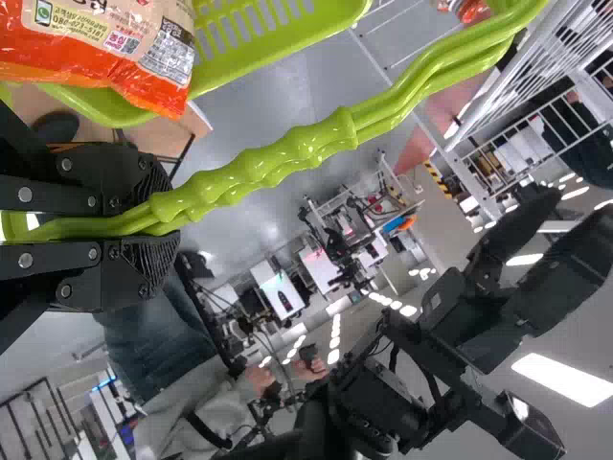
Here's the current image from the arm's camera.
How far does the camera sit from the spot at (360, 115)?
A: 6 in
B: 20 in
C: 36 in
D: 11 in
A
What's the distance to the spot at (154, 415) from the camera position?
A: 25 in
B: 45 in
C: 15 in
B
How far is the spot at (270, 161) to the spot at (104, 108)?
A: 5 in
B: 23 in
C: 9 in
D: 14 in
C
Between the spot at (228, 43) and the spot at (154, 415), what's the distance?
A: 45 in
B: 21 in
A
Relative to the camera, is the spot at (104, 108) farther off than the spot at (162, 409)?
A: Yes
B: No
B
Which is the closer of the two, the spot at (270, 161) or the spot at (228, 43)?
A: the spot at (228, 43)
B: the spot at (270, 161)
B
